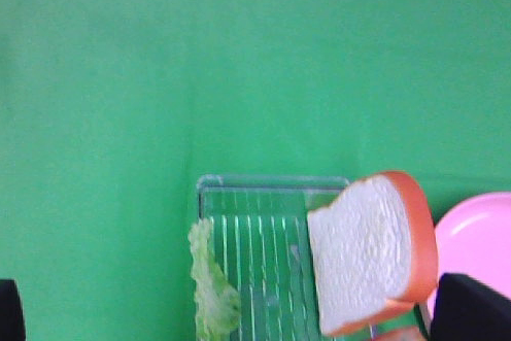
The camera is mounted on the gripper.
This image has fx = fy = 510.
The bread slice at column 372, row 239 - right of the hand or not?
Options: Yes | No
Yes
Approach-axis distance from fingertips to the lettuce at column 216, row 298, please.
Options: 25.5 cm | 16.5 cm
25.5 cm
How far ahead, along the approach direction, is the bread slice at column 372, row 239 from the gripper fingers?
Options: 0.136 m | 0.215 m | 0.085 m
0.215 m
